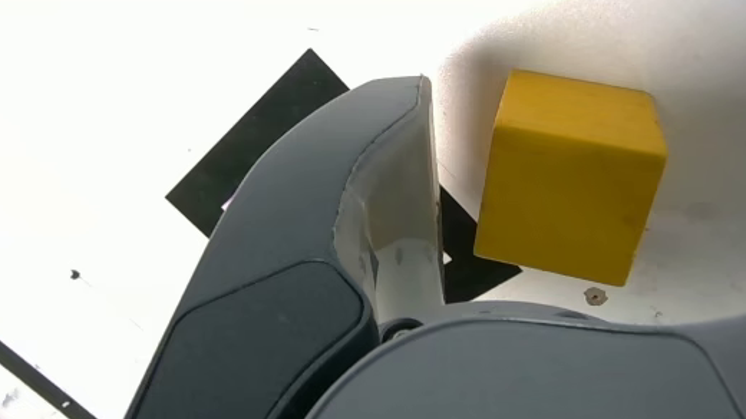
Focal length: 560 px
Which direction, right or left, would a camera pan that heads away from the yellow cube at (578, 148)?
Left.
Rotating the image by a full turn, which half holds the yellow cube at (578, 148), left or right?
Right.
